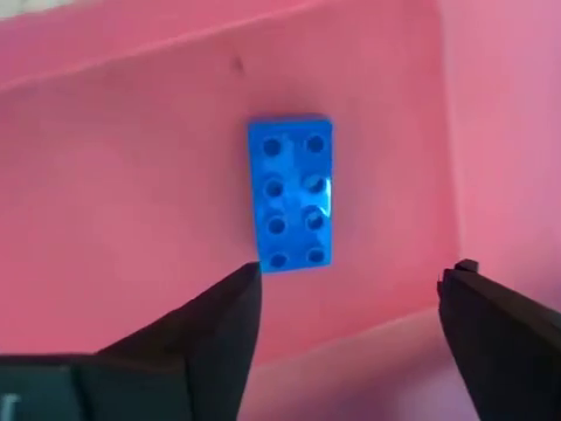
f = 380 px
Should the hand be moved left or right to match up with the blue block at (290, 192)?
left
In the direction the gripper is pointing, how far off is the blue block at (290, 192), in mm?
55
